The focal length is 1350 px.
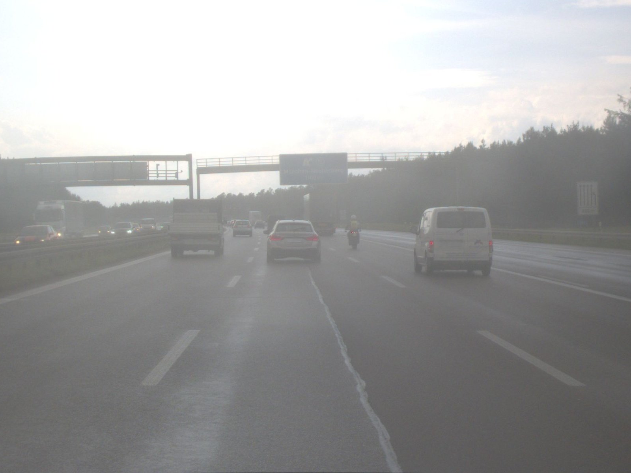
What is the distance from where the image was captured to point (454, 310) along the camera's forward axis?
111 feet

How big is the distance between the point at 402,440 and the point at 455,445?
15.1 inches

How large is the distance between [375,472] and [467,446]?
3.71 feet

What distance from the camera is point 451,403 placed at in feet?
36.7

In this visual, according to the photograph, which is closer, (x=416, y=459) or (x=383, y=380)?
(x=416, y=459)

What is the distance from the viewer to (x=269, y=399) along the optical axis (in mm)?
11527

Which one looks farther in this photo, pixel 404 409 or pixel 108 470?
pixel 404 409

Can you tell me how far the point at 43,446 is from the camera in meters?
9.12

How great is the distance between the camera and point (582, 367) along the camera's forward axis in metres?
14.3

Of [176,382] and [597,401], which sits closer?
[597,401]

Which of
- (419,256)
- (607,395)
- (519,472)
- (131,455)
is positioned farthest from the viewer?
(419,256)

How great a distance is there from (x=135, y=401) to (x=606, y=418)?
3900mm

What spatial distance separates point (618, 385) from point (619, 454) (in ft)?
12.8

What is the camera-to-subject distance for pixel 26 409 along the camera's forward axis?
1078 centimetres

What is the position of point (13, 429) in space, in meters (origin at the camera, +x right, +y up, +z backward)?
(-2.17, -1.37, -9.68)

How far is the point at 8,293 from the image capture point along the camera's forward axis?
27.3 m

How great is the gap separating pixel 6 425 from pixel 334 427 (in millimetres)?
2489

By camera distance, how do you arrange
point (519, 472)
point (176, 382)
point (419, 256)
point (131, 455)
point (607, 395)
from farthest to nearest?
point (419, 256) → point (176, 382) → point (607, 395) → point (131, 455) → point (519, 472)

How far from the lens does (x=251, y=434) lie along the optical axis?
379 inches

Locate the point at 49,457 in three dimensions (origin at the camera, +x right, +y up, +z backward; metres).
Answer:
(-1.67, -1.38, -8.51)

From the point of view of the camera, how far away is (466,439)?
944 cm

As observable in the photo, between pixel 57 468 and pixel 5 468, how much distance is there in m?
0.37

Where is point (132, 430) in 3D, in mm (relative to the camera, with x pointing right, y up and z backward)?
(-1343, -1415, -9913)
